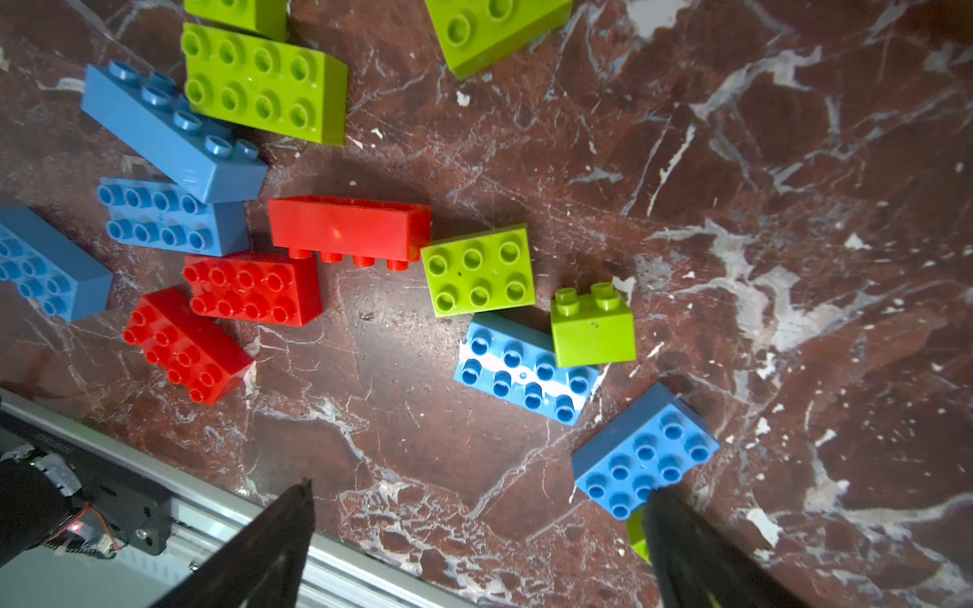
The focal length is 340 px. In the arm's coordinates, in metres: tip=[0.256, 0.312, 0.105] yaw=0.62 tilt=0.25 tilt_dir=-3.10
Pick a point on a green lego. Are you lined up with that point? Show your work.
Green lego: at (593, 324)
Spot straight below the gripper: (503, 366)
Offset right in the picture: about 0.037 m
Offset up in the picture: about 0.028 m
Picture right, in the arm's axes = (cos(yaw), sin(yaw)) = (cos(0.62), sin(0.62)) = (0.814, 0.581)
Picture up, in the arm's axes = (-sin(yaw), cos(yaw)) = (-0.581, 0.814)
Move = offset right * picture right + offset up * picture up = 0.037 * (0.814, 0.581) + 0.028 * (-0.581, 0.814) = (0.014, 0.044) m
Target = tip + move = (0.256, 0.312) + (0.014, 0.044) = (0.270, 0.356) m
Length of the move = sqrt(0.014^2 + 0.044^2) = 0.046 m
Lined up (within 0.02 m)? 0.046 >= 0.02, so no
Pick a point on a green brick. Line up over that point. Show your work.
Green brick: at (258, 83)
Spot straight below the gripper: (503, 366)
Offset right in the picture: about -0.105 m
Offset up in the picture: about 0.116 m
Picture right, in the arm's axes = (cos(yaw), sin(yaw)) = (cos(0.62), sin(0.62)) = (0.814, 0.581)
Picture up, in the arm's axes = (-sin(yaw), cos(yaw)) = (-0.581, 0.814)
Move = offset right * picture right + offset up * picture up = -0.105 * (0.814, 0.581) + 0.116 * (-0.581, 0.814) = (-0.153, 0.033) m
Target = tip + move = (0.256, 0.312) + (-0.153, 0.033) = (0.103, 0.345) m
Length of the move = sqrt((-0.153)^2 + 0.033^2) = 0.157 m
Lined up before moving (within 0.02 m)? 0.157 >= 0.02, so no
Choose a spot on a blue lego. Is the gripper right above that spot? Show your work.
Blue lego: at (140, 108)
Spot straight below the gripper: (503, 366)
Offset right in the picture: about -0.154 m
Offset up in the picture: about 0.106 m
Picture right, in the arm's axes = (cos(yaw), sin(yaw)) = (cos(0.62), sin(0.62)) = (0.814, 0.581)
Picture up, in the arm's axes = (-sin(yaw), cos(yaw)) = (-0.581, 0.814)
Move = offset right * picture right + offset up * picture up = -0.154 * (0.814, 0.581) + 0.106 * (-0.581, 0.814) = (-0.187, -0.003) m
Target = tip + move = (0.256, 0.312) + (-0.187, -0.003) = (0.069, 0.309) m
Length of the move = sqrt((-0.187)^2 + (-0.003)^2) = 0.187 m
Lined up (within 0.02 m)? 0.187 >= 0.02, so no
